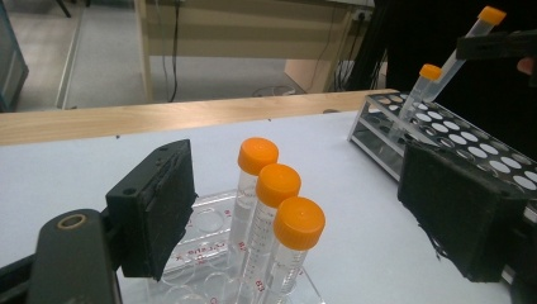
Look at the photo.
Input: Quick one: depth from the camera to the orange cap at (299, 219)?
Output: 0.113 m
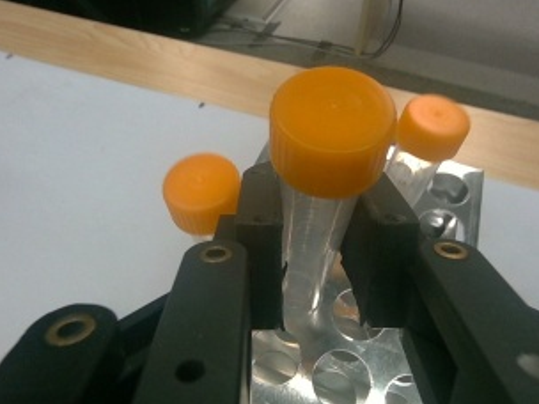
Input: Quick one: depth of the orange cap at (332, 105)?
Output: 0.058 m
